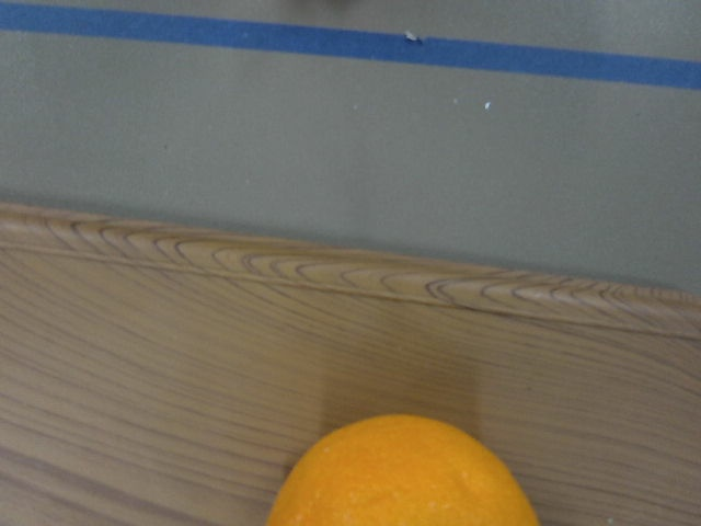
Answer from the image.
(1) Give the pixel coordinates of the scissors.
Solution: I'd need a view that shows the scissors, and this one doesn't.
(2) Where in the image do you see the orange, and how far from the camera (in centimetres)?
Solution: (403, 477), 11.8 centimeters
